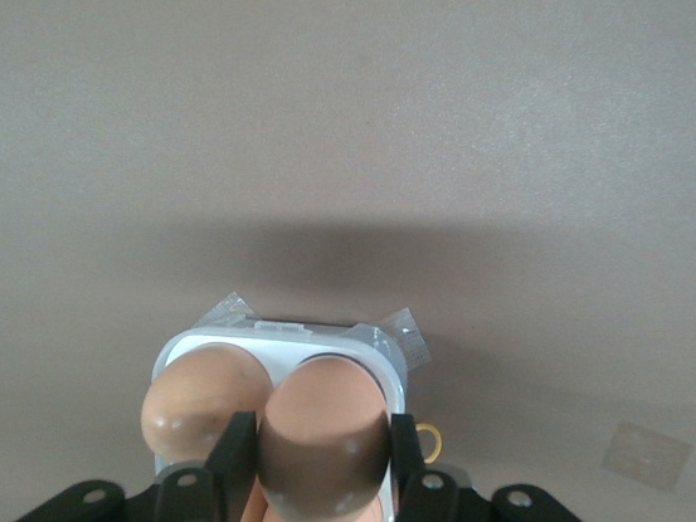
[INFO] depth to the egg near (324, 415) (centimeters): 14
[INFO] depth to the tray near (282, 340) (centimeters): 19
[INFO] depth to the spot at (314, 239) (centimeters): 21
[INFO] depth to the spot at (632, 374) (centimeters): 19
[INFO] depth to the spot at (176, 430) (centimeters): 18
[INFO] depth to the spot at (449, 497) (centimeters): 11
